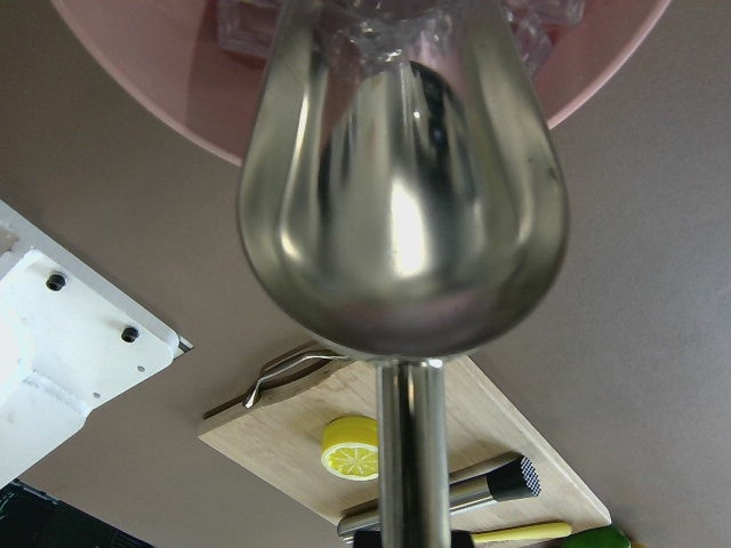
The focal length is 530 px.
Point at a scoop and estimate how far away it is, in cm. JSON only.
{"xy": [402, 199], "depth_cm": 13.2}
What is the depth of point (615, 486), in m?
0.500
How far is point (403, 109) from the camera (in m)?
0.132
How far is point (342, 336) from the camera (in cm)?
14.2
